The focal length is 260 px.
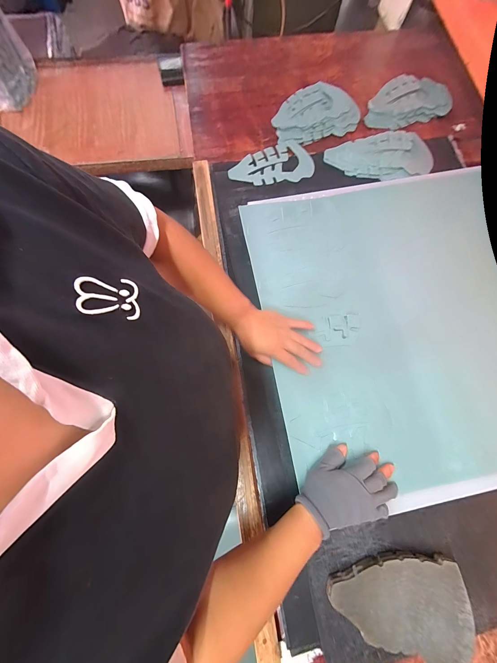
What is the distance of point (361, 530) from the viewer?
1.323 ft

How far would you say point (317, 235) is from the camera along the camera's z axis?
0.510m

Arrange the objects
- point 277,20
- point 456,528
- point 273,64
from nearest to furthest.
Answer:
point 456,528, point 273,64, point 277,20

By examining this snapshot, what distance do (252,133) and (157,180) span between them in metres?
0.762

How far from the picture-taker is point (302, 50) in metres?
0.676

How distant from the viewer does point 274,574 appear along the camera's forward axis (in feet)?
0.987

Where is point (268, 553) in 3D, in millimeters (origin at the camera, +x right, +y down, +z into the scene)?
(25, 275, 316)

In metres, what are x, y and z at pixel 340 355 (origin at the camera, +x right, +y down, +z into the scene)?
(0.158, 0.041, 0.439)

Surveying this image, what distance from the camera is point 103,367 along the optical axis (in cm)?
15.4

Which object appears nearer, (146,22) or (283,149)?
(283,149)

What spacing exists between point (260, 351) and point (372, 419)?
0.214 m

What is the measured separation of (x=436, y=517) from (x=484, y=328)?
0.344 metres

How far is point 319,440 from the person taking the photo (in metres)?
0.408

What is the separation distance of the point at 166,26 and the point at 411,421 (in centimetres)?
260.4

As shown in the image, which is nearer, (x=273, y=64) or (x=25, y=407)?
(x=25, y=407)

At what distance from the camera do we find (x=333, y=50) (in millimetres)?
685

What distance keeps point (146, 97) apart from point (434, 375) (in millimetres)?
1255

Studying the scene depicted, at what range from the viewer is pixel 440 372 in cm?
44.2

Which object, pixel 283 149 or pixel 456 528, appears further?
pixel 283 149

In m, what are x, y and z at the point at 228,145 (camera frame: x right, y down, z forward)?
(-0.049, -0.444, 0.609)

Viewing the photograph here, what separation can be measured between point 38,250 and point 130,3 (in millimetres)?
2511

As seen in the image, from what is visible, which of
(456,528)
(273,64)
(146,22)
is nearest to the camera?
(456,528)

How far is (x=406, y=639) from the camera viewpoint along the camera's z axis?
13.56 inches
